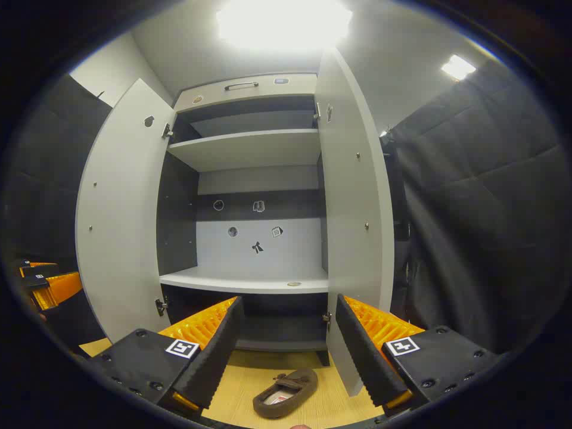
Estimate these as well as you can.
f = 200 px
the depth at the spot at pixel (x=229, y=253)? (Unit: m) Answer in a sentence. The spot at pixel (x=229, y=253) sits 0.698 m from the camera.
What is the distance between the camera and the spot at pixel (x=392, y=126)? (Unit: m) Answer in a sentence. From the viewpoint of this photo, the spot at pixel (x=392, y=126) is 1.124 m away.
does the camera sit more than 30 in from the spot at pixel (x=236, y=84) No.
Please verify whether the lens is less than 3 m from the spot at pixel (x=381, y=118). Yes.
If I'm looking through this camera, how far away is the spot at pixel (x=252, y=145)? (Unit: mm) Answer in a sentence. The spot at pixel (x=252, y=145) has a depth from the camera of 556 mm.
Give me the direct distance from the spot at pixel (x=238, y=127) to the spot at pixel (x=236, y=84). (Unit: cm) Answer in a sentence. The real-world distance between the spot at pixel (x=238, y=127) and the spot at pixel (x=236, y=84) is approximately 21.1 cm.
